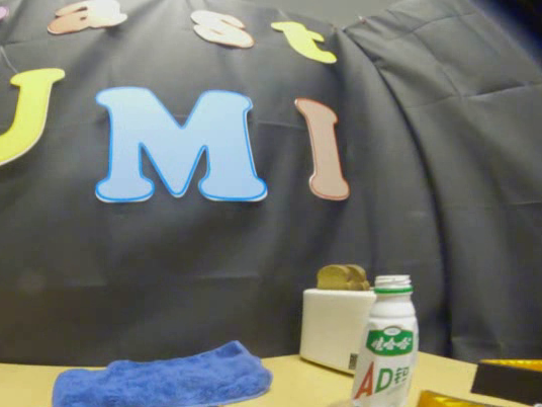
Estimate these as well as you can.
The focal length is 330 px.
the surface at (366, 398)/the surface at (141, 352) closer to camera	the surface at (366, 398)
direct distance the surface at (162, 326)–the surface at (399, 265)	687mm
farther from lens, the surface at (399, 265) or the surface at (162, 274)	the surface at (399, 265)
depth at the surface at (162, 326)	580mm
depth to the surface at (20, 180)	525mm
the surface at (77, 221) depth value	558mm
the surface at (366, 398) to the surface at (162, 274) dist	484mm
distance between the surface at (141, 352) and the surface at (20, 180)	505mm
